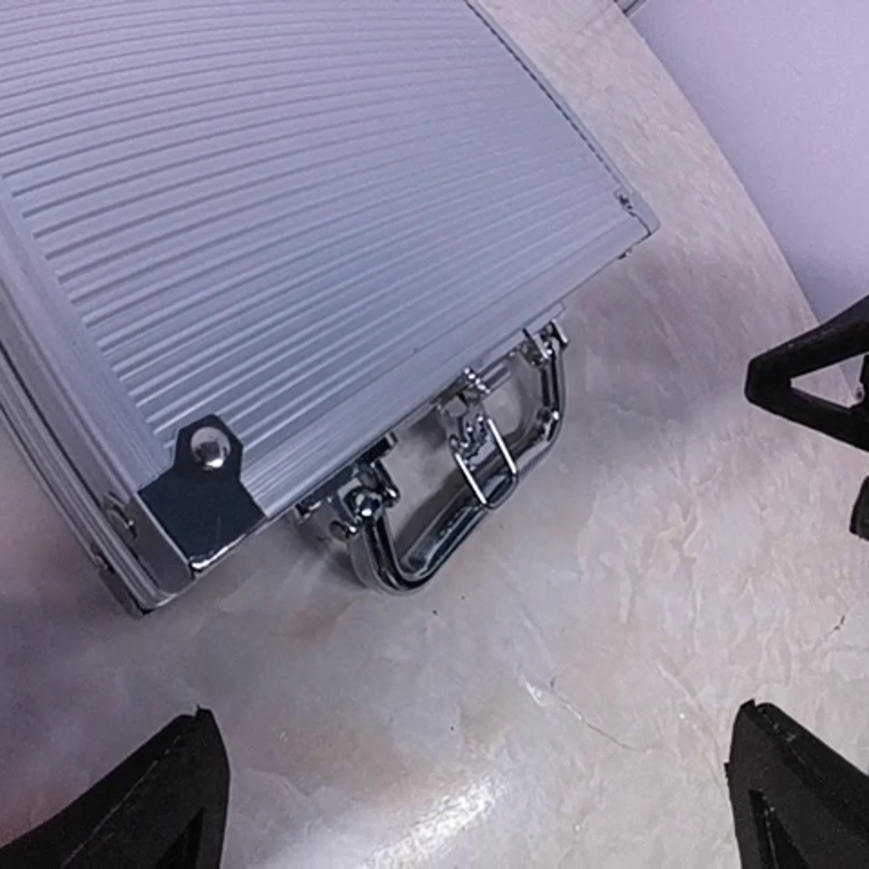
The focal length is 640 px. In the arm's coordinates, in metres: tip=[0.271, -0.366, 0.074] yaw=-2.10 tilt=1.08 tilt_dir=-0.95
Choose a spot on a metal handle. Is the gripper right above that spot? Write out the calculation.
Metal handle: at (491, 460)
Going straight down, the gripper lands at: (311, 747)
Offset right in the image ≈ 0.046 m
Offset up in the image ≈ 0.085 m
Image right, in the arm's axes = (cos(yaw), sin(yaw)) = (cos(-2.10), sin(-2.10)) = (-0.505, -0.863)
Image up, in the arm's axes = (-sin(yaw), cos(yaw)) = (0.863, -0.505)
Move = offset right × image right + offset up × image up = 0.046 × (-0.505, -0.863) + 0.085 × (0.863, -0.505) = (0.050, -0.083) m
New position = tip + move = (0.271, -0.366) + (0.050, -0.083) = (0.321, -0.449) m
Length of the move = √(0.050² + (-0.083)²) = 0.097 m
Lined up (within 0.02 m)? 0.097 ≥ 0.02, so no
